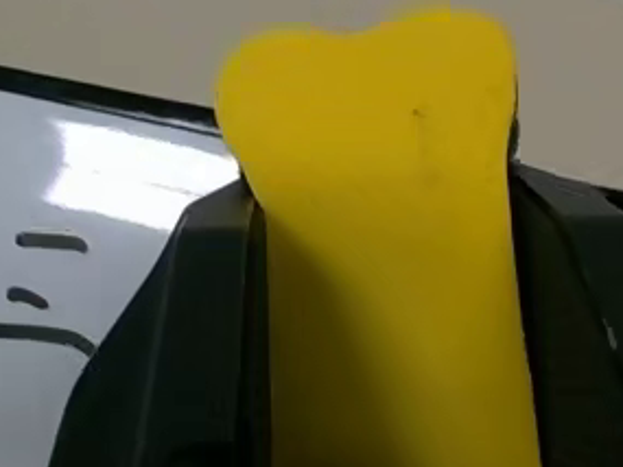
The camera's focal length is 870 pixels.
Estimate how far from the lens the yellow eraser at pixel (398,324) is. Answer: 88mm
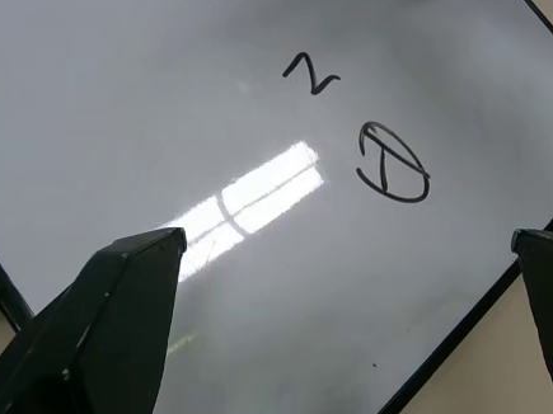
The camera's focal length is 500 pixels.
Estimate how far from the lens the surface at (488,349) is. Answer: 169mm
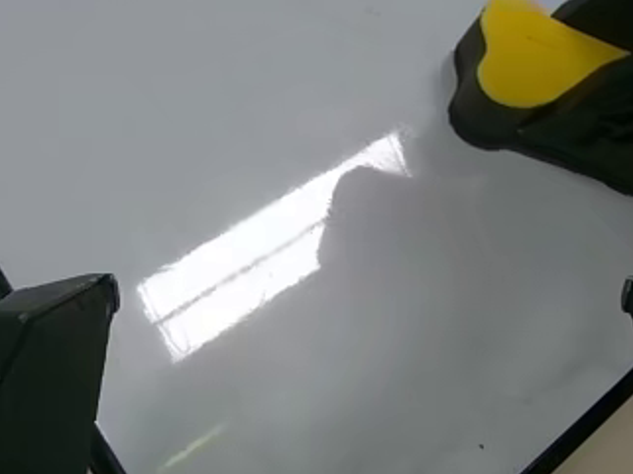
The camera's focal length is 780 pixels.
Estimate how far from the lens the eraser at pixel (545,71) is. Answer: 203mm
